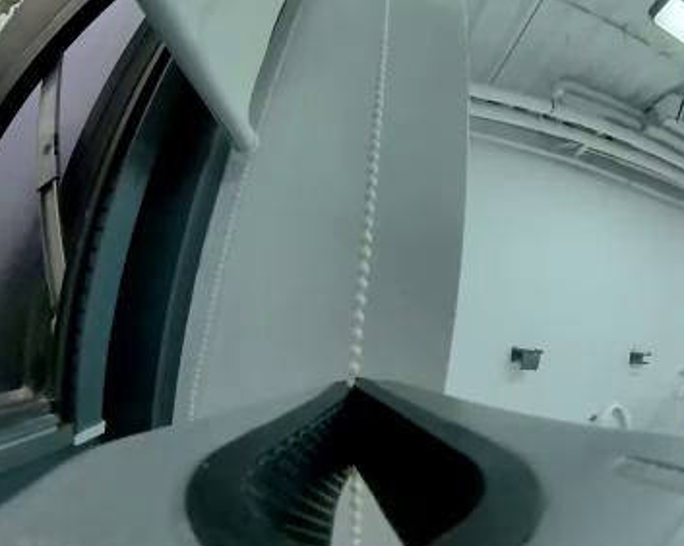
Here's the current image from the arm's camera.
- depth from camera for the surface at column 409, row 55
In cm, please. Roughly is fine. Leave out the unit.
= 26
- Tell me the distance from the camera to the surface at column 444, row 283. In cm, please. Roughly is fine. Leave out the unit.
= 24
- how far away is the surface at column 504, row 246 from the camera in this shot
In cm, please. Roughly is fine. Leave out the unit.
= 174
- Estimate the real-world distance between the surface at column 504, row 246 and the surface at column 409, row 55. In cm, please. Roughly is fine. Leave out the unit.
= 177
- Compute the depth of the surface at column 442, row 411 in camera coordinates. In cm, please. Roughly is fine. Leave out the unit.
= 8
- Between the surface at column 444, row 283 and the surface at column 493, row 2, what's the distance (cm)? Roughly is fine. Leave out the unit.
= 178
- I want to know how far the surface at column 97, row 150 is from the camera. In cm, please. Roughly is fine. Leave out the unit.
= 22
